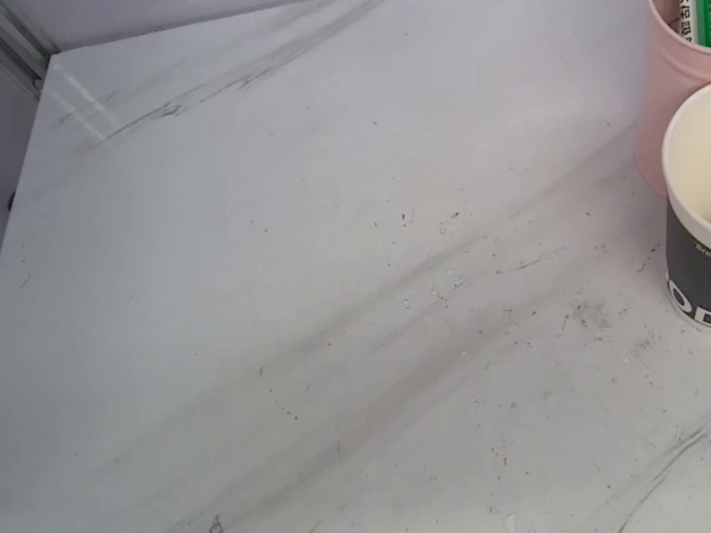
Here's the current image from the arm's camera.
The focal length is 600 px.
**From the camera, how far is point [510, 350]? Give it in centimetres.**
34.6

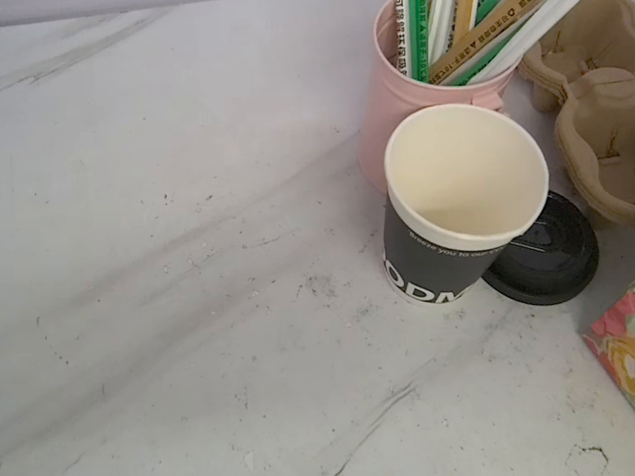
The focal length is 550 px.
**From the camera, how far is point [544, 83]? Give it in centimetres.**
43.9

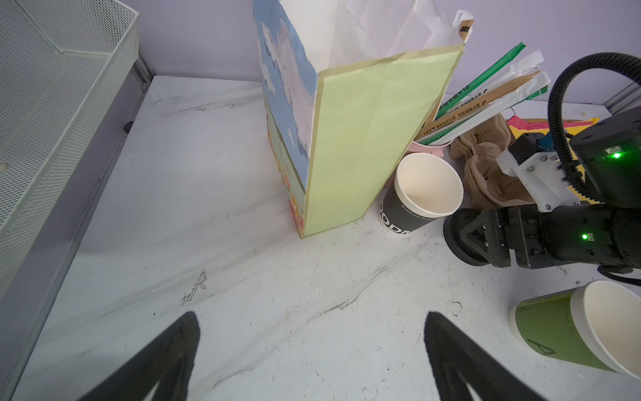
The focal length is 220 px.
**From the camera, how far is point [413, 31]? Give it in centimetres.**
19.4

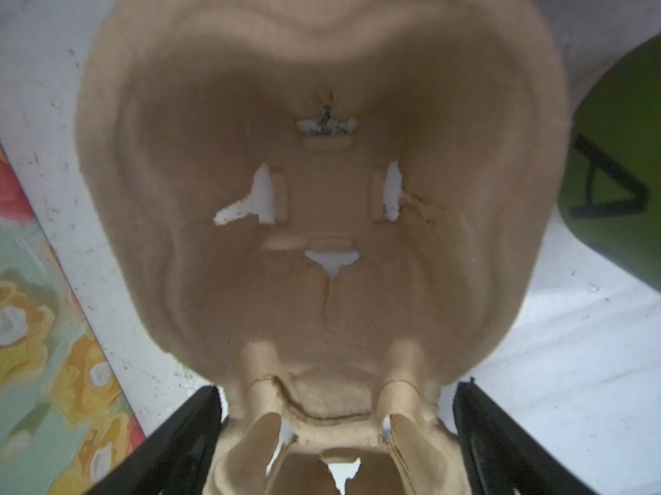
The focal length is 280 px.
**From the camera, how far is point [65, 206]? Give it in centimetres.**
11.7

